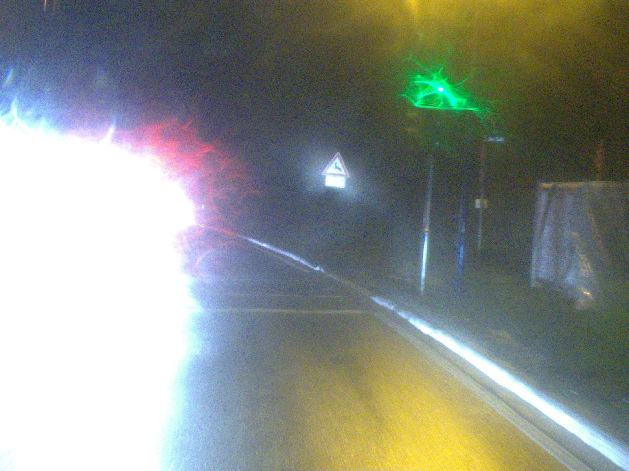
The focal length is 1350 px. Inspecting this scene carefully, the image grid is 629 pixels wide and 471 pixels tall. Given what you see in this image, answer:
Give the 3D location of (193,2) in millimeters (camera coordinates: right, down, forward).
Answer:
(-2365, -4537, 26375)

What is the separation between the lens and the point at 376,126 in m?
40.8

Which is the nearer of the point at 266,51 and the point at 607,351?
the point at 607,351

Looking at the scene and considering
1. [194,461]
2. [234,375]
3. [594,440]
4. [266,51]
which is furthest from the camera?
[266,51]

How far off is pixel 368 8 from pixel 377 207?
5.96 meters

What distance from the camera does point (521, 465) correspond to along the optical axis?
25.9 feet

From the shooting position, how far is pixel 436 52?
40.9 metres

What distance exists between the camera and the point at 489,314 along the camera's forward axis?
18.6 metres

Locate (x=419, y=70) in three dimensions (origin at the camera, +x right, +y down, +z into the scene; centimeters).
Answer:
(317, -495, 4059)

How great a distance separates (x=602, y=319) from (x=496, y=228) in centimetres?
1820

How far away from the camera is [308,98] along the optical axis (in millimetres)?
40770

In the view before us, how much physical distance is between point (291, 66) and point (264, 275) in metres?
6.35

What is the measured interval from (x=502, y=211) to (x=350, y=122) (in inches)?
425

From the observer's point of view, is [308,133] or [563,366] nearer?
[563,366]

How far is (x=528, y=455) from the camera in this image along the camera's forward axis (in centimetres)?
825

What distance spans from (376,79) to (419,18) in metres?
2.22

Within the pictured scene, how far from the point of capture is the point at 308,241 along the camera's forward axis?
40966 mm

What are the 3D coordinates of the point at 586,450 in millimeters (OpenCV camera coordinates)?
(1734, 1362, 8577)

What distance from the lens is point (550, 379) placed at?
35.7 feet

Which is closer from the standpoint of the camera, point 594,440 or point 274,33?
point 594,440

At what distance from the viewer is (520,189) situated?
30.8 meters

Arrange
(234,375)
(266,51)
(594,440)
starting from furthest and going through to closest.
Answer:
(266,51), (234,375), (594,440)

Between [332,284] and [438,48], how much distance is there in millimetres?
7791
